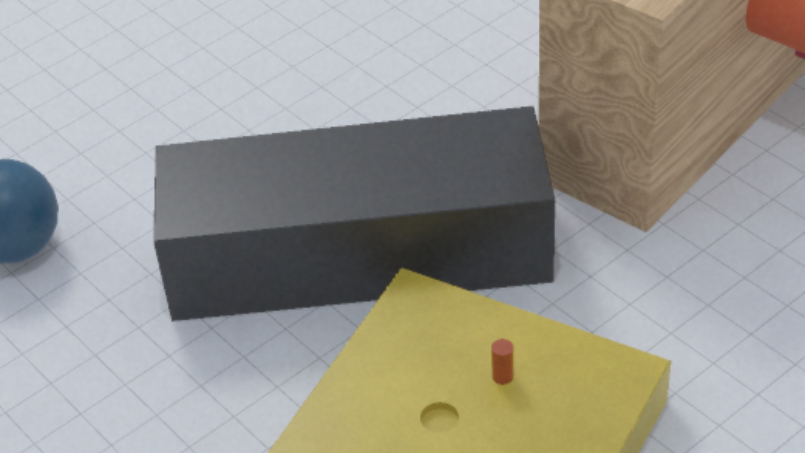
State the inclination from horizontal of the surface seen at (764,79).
90°
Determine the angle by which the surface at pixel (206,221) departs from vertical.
90°
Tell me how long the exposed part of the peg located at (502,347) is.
15 millimeters
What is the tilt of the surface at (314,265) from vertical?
0°
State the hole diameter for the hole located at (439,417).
13 millimeters
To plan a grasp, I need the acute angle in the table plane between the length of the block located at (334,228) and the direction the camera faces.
88°
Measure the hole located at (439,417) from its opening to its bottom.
3 millimeters
